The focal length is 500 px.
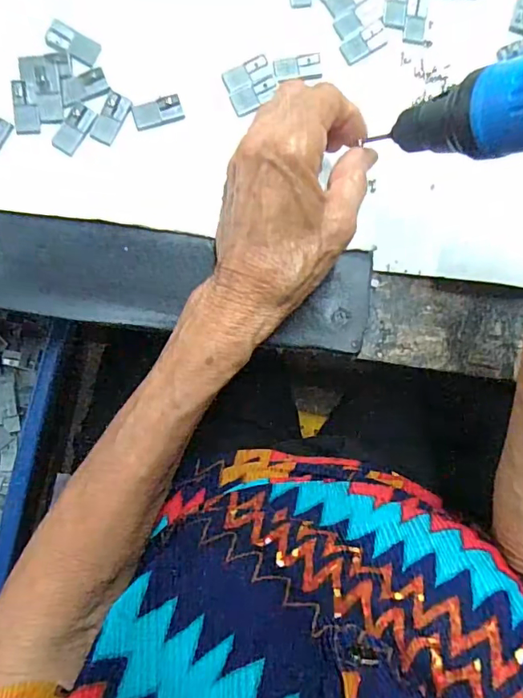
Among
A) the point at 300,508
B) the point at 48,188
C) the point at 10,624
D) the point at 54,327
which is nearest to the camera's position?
the point at 10,624

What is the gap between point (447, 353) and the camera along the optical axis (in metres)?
0.293

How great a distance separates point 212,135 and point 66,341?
18.9 centimetres

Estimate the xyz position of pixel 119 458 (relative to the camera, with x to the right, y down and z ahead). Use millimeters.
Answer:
(-67, 52, 235)

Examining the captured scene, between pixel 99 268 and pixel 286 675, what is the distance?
0.665ft

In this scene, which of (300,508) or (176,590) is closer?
(176,590)

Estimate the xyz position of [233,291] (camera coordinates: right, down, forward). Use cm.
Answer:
(-1.3, -2.6, 22.7)

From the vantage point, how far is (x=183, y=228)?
265 millimetres

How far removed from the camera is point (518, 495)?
246 millimetres

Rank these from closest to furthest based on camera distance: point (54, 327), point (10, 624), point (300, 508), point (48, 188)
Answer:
point (10, 624) → point (48, 188) → point (300, 508) → point (54, 327)

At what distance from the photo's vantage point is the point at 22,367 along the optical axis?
1.364 feet

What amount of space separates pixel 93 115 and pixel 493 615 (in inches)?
12.27

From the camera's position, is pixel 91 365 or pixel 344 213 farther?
pixel 91 365

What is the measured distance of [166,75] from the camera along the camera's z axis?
10.88 inches

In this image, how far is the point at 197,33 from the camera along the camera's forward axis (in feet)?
0.926

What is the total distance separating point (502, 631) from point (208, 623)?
0.400ft

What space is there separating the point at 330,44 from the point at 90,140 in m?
0.148

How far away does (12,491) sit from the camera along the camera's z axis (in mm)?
364

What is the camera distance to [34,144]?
0.874ft

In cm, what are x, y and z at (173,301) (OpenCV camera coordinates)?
(-4.7, -2.5, 26.4)

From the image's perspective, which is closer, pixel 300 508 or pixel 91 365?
pixel 300 508

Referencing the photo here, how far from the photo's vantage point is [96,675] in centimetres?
18.7

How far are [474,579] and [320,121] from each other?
0.216 m
